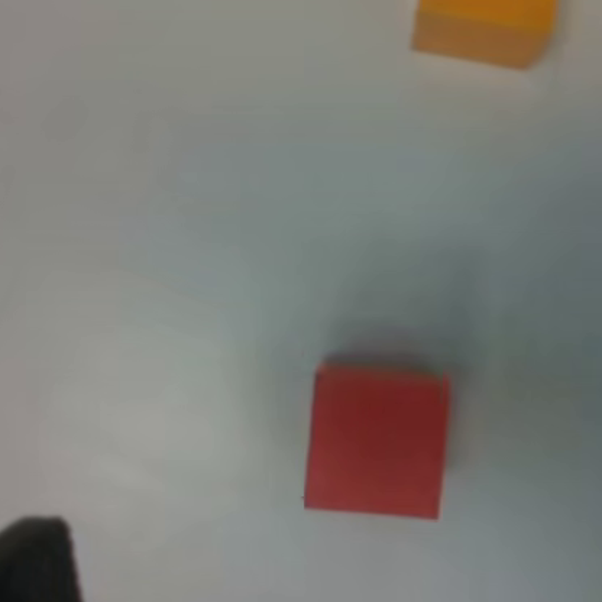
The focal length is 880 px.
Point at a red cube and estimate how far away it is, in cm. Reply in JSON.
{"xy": [378, 443], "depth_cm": 25.1}
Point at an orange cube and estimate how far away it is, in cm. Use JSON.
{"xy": [484, 22], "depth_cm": 25.2}
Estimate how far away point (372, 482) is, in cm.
25.1
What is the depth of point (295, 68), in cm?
28.8
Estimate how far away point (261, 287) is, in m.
0.287
